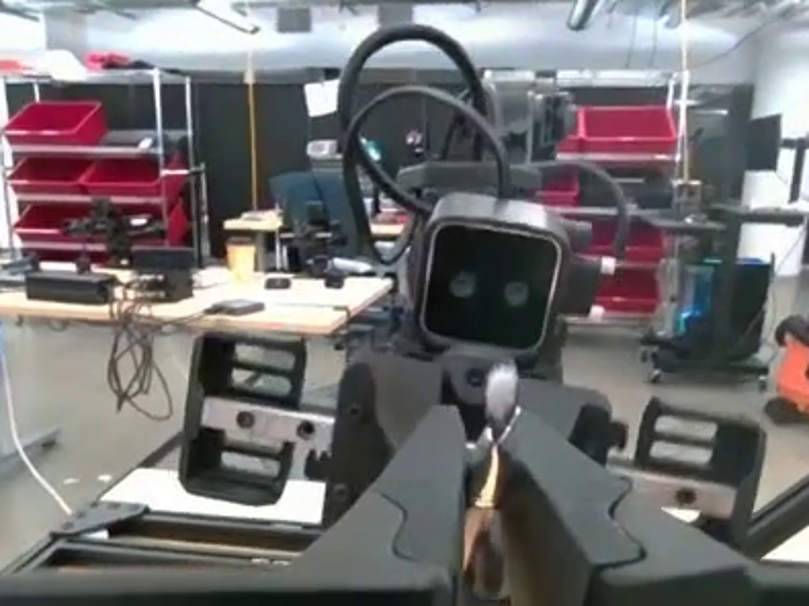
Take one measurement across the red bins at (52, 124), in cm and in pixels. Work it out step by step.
Actual size ≈ 65.1 cm
Opposite edges: (4, 127), (104, 121)
Size in pixels = √((104 − 4)² + (127 − 121)²) = 100 px
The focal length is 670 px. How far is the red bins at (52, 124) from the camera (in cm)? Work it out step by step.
Depth = focal length × actual size / size in pixels = 670 × 65.1 / 100 = 436.2 cm
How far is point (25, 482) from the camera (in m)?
2.458
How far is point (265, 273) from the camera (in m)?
2.304
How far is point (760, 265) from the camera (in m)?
3.499
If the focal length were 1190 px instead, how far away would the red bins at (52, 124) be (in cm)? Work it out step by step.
Depth = focal length × actual size / size in pixels = 1190 × 65.1 / 100 = 774.7 cm
